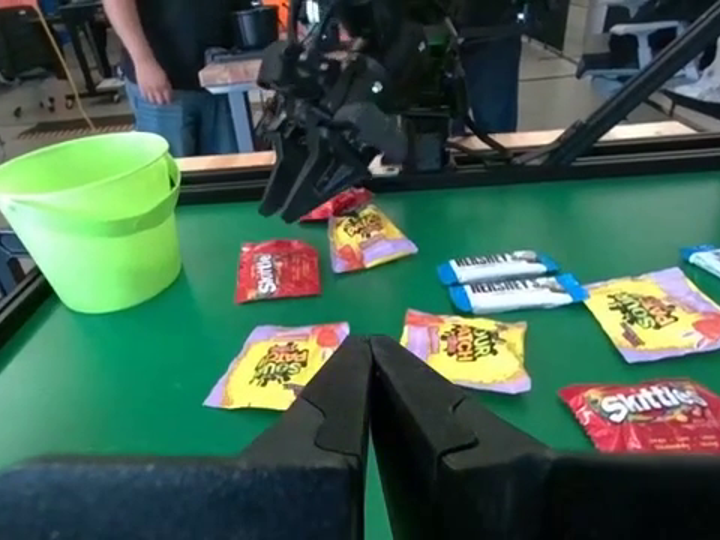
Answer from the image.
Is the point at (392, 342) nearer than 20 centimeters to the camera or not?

Yes.

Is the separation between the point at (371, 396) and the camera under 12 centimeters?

Yes.

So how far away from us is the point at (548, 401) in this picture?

It's about 29.0 centimeters away.

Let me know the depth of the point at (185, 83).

That's 154.8 centimeters.

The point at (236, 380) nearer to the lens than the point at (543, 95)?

Yes.

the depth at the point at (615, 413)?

Depth: 26.5 centimeters.

